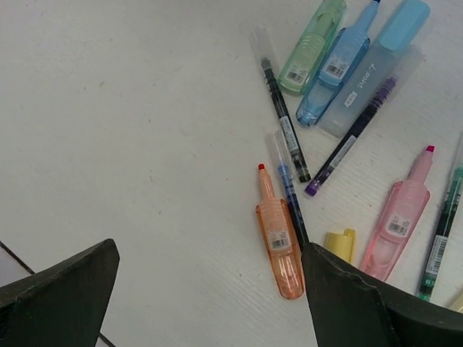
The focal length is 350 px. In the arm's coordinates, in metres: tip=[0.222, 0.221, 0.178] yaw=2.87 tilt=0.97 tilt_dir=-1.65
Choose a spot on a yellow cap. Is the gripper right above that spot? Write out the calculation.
Yellow cap: at (341, 245)
Spot straight below the gripper: (262, 242)
Error right in the image ≈ 0.064 m
Error up in the image ≈ -0.001 m
Image right, in the arm's axes = (cos(yaw), sin(yaw)) = (cos(2.87), sin(2.87)) = (-0.963, 0.268)
Image up, in the arm's axes = (-sin(yaw), cos(yaw)) = (-0.268, -0.963)
Move = error right × image right + error up × image up = 0.064 × (-0.963, 0.268) + (-0.001) × (-0.268, -0.963) = (-0.061, 0.018) m
Goal = tip + move = (0.222, 0.221) + (-0.061, 0.018) = (0.161, 0.239) m
Length of the move = √((-0.061)² + 0.018²) = 0.064 m
Lined up (within 0.02 m)? 0.064 ≥ 0.02, so no
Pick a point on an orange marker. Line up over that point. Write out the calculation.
Orange marker: at (278, 231)
Spot straight below the gripper: (262, 242)
Error right in the image ≈ 0.014 m
Error up in the image ≈ 0.009 m
Image right, in the arm's axes = (cos(yaw), sin(yaw)) = (cos(2.87), sin(2.87)) = (-0.963, 0.268)
Image up, in the arm's axes = (-sin(yaw), cos(yaw)) = (-0.268, -0.963)
Move = error right × image right + error up × image up = 0.014 × (-0.963, 0.268) + 0.009 × (-0.268, -0.963) = (-0.016, -0.005) m
Goal = tip + move = (0.222, 0.221) + (-0.016, -0.005) = (0.206, 0.216) m
Length of the move = √((-0.016)² + (-0.005)²) = 0.017 m
Already lined up (within 0.02 m)? 0.017 < 0.02, so yes
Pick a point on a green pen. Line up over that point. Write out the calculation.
Green pen: at (304, 62)
Spot straight below the gripper: (262, 242)
Error right in the image ≈ 0.035 m
Error up in the image ≈ 0.149 m
Image right, in the arm's axes = (cos(yaw), sin(yaw)) = (cos(2.87), sin(2.87)) = (-0.963, 0.268)
Image up, in the arm's axes = (-sin(yaw), cos(yaw)) = (-0.268, -0.963)
Move = error right × image right + error up × image up = 0.035 × (-0.963, 0.268) + 0.149 × (-0.268, -0.963) = (-0.074, -0.134) m
Goal = tip + move = (0.222, 0.221) + (-0.074, -0.134) = (0.148, 0.087) m
Length of the move = √((-0.074)² + (-0.134)²) = 0.153 m
Already lined up (within 0.02 m)? 0.153 ≥ 0.02, so no
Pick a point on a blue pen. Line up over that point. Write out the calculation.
Blue pen: at (351, 44)
Spot straight below the gripper: (262, 242)
Error right in the image ≈ 0.073 m
Error up in the image ≈ 0.160 m
Image right, in the arm's axes = (cos(yaw), sin(yaw)) = (cos(2.87), sin(2.87)) = (-0.963, 0.268)
Image up, in the arm's axes = (-sin(yaw), cos(yaw)) = (-0.268, -0.963)
Move = error right × image right + error up × image up = 0.073 × (-0.963, 0.268) + 0.160 × (-0.268, -0.963) = (-0.113, -0.135) m
Goal = tip + move = (0.222, 0.221) + (-0.113, -0.135) = (0.109, 0.086) m
Length of the move = √((-0.113)² + (-0.135)²) = 0.176 m
Already lined up (within 0.02 m)? 0.176 ≥ 0.02, so no
